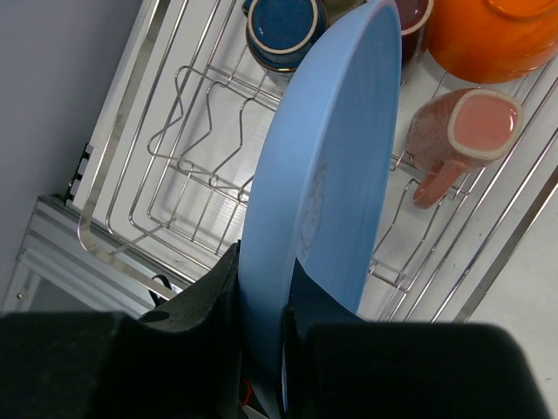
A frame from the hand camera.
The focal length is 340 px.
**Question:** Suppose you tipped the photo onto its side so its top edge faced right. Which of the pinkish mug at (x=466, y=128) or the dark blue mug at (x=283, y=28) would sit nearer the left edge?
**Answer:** the pinkish mug

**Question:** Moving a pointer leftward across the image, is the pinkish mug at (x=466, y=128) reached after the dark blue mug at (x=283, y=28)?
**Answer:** no

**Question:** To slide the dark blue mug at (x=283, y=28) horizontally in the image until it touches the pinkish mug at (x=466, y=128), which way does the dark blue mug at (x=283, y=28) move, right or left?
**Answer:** right

